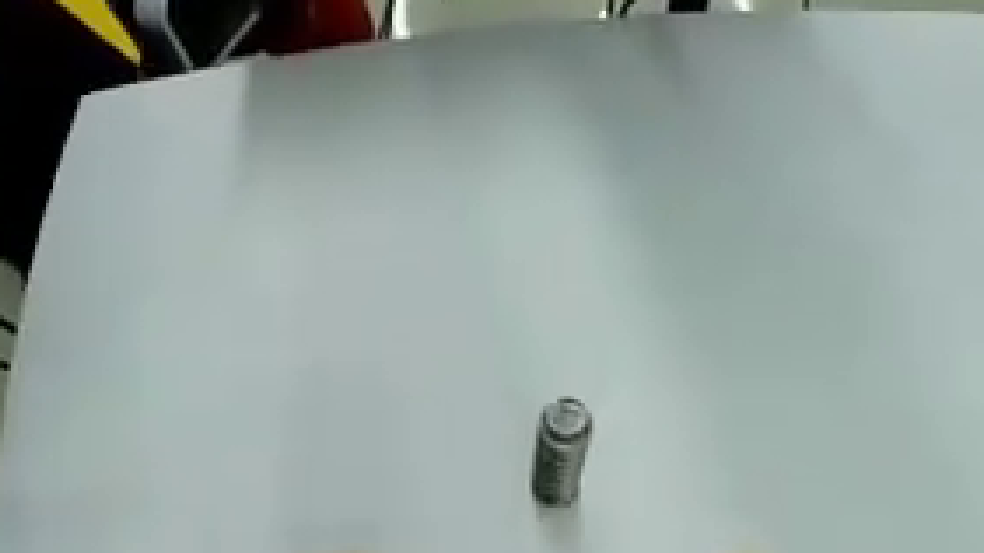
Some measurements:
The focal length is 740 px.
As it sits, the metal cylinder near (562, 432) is 58 mm tall.
